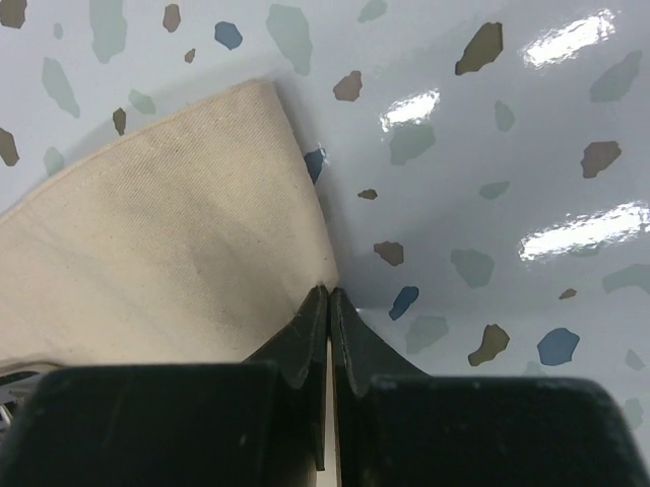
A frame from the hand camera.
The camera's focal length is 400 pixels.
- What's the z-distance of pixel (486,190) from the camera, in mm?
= 122
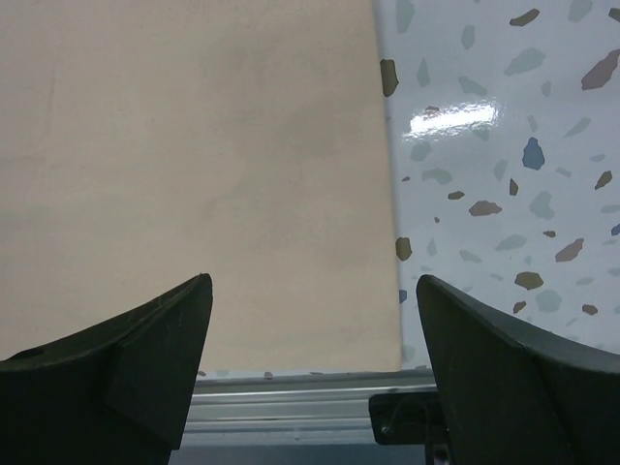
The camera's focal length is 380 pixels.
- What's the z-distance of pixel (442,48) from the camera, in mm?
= 209
